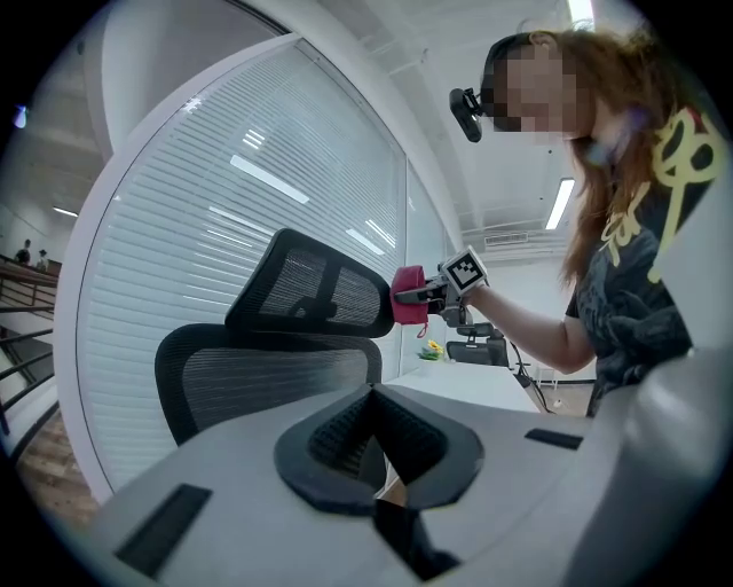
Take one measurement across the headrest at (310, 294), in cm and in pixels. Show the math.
Real span ≈ 17.2 cm
Edge pixels: (308, 332), (313, 239)
Span in pixels = √((313 − 308)² + (332 − 239)²) = 93 px
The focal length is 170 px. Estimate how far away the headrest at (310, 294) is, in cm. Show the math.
Depth = focal length × real span ÷ span in pixels = 170 × 17.2 ÷ 93 = 31.4 cm
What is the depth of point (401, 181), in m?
1.060
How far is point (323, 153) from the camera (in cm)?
54.6
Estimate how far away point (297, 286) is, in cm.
26.3
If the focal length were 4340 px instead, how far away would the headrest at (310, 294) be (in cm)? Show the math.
Depth = focal length × real span ÷ span in pixels = 4340 × 17.2 ÷ 93 = 802.7 cm
